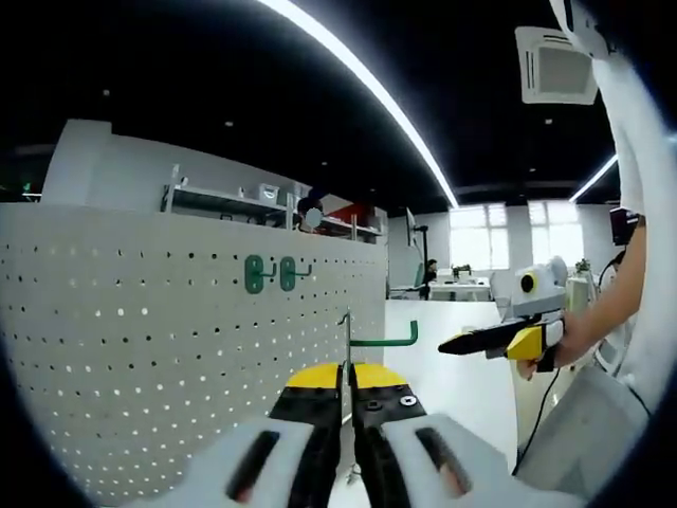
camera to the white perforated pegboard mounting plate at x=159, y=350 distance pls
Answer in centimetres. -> Around 14.5 cm.
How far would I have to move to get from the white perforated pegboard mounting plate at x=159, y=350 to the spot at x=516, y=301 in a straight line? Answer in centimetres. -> About 41.7 cm, straight-line.
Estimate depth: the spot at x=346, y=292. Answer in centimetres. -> 39.1 cm or so.
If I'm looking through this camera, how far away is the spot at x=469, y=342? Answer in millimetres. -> The camera is 223 mm from the spot at x=469, y=342.
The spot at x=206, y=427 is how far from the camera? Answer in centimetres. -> About 16.5 cm.
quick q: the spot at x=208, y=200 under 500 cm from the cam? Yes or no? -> Yes.
